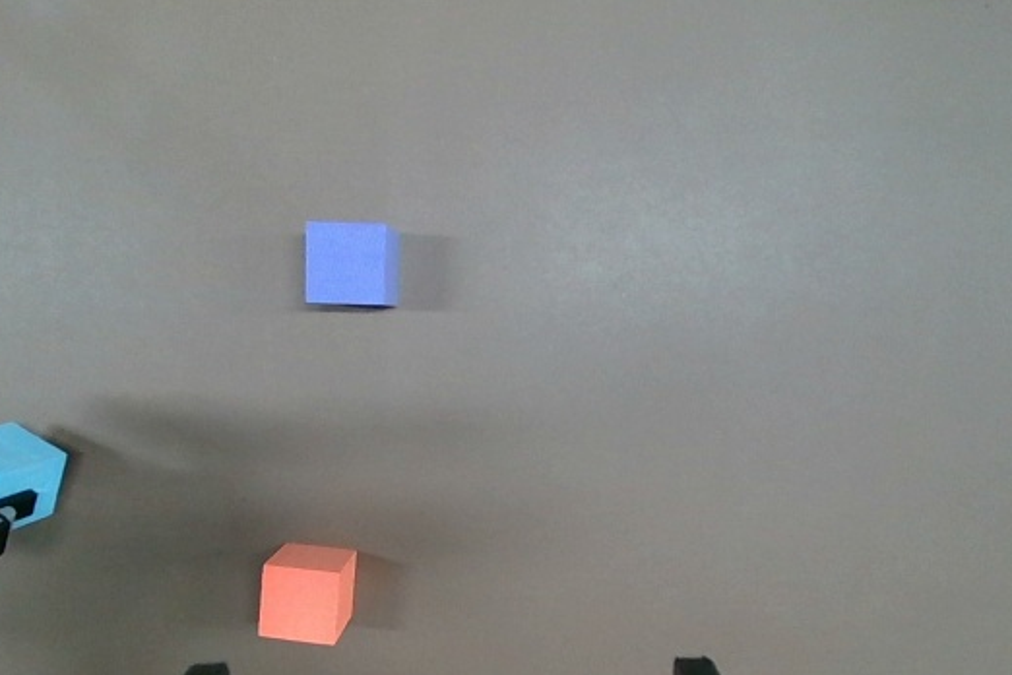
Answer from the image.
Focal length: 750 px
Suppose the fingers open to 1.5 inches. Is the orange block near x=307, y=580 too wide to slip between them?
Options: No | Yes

Yes

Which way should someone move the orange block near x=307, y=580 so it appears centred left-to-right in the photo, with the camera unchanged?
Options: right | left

right

